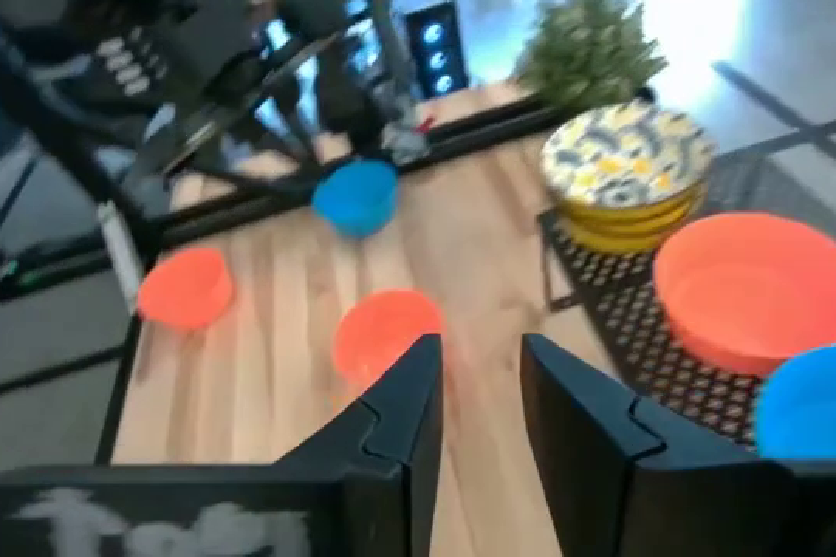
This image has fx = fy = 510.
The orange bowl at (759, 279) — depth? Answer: about 14.4 inches
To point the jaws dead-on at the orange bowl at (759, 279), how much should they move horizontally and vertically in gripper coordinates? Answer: right by 8.7 inches and down by 3.0 inches
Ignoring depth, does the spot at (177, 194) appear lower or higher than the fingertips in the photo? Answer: higher
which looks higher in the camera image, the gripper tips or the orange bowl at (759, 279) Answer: the orange bowl at (759, 279)
